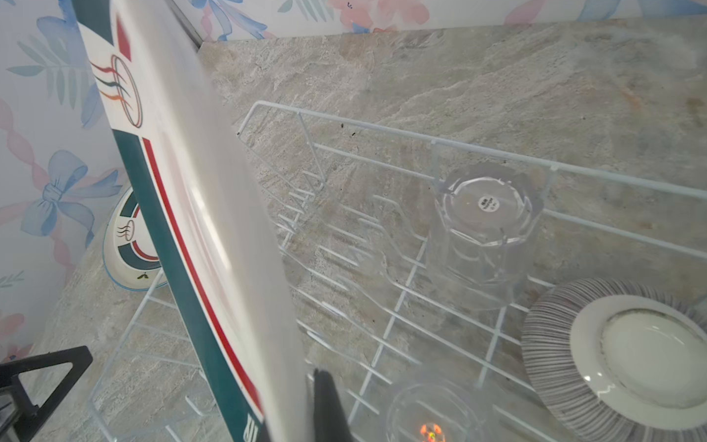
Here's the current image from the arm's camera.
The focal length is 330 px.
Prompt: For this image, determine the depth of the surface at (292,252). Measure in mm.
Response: About 408mm.

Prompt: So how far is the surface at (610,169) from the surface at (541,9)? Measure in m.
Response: 0.201m or so.

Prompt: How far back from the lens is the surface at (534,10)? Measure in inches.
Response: That's 16.6in.

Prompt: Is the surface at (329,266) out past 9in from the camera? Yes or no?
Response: Yes.

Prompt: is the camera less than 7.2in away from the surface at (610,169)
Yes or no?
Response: No.

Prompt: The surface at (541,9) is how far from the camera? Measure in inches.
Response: Close to 16.4in.

